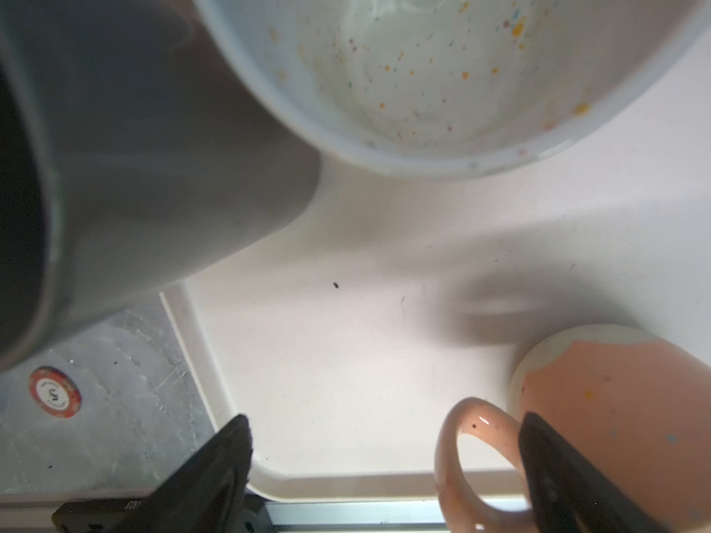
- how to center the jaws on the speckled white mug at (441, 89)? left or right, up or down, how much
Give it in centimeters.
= right: 2.7, up: 9.2
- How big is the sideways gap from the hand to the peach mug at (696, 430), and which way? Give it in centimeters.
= right: 9.1
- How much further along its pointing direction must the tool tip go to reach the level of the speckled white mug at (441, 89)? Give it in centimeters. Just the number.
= 8.6
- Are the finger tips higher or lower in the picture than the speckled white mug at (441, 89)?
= lower
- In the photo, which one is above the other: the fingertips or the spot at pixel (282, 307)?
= the spot at pixel (282, 307)
